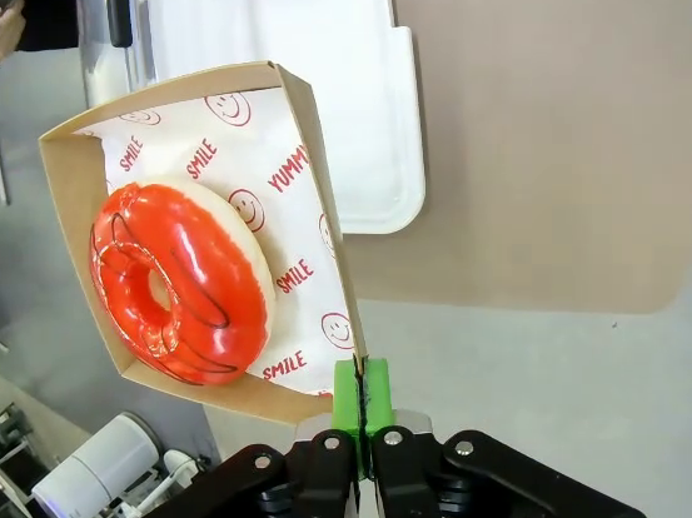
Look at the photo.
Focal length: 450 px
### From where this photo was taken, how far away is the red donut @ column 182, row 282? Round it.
Depth: 15 cm.

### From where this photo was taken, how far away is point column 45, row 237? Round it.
Depth: 239 cm.

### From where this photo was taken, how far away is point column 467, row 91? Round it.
Depth: 36 cm.

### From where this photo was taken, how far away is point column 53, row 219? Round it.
Depth: 228 cm.

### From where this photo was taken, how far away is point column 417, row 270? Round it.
Depth: 44 cm.

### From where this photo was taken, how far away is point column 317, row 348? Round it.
Depth: 18 cm.

